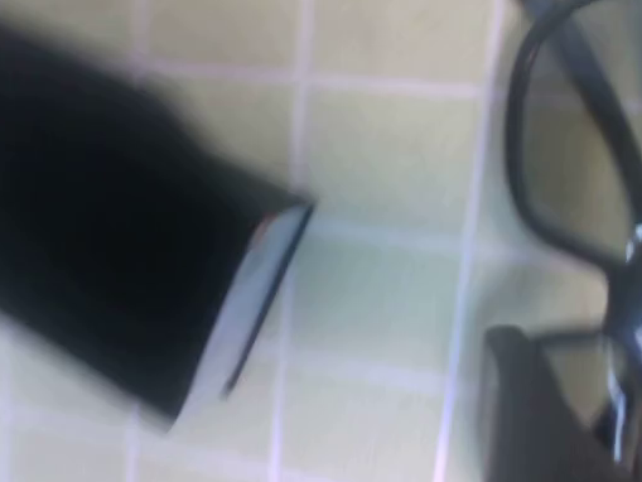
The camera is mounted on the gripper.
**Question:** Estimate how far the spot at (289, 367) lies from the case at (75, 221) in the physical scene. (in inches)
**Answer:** Roughly 3.0 inches.

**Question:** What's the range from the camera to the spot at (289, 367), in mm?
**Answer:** Roughly 228 millimetres.

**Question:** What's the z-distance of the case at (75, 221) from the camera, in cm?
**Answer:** Roughly 19.8 centimetres.

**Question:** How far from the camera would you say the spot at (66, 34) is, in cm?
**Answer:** Roughly 22.8 centimetres.

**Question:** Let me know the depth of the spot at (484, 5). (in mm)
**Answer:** Roughly 193 millimetres.

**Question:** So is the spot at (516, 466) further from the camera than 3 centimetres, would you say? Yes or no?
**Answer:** Yes.

